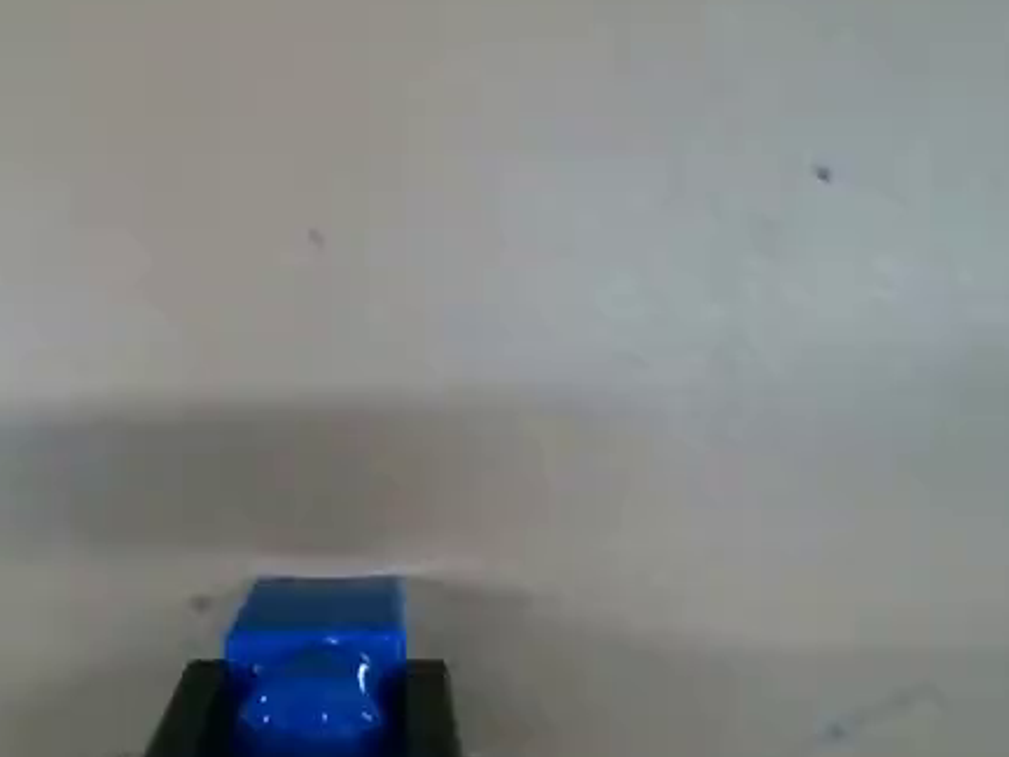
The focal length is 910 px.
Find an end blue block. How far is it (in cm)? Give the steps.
Position in the image: (314, 648)
Edges: (239, 712), (391, 712)
Apparent span = 391 − 239 = 152 px
True span ≈ 2.4 cm
Depth = focal length × true span ÷ apparent span = 910 × 2.4 ÷ 152 = 14.4 cm
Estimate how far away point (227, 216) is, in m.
0.192
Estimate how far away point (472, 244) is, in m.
0.188
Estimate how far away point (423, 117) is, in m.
0.188
